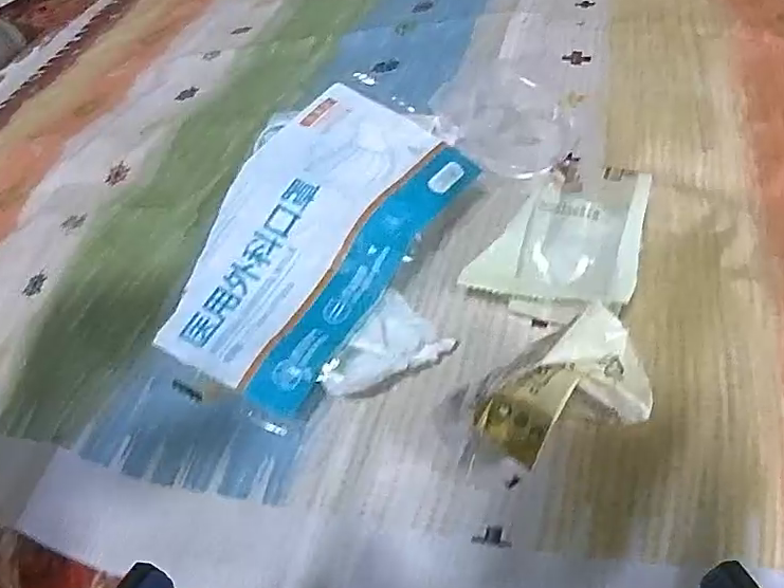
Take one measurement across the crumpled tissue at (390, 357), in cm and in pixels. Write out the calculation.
Real size: about 4.5 cm
Edges: (355, 397), (424, 320)
Size in pixels = sqrt((424 - 355)^2 + (397 - 320)^2) = 103 px
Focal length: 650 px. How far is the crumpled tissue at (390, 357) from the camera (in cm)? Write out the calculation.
Distance = focal length * real size / size in pixels = 650 * 4.5 / 103 = 28.4 cm
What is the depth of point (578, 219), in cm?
26.6
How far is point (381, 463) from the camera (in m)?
0.253
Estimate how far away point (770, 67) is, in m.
0.381
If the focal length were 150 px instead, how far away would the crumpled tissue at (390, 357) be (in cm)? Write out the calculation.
Distance = focal length * real size / size in pixels = 150 * 4.5 / 103 = 6.6 cm
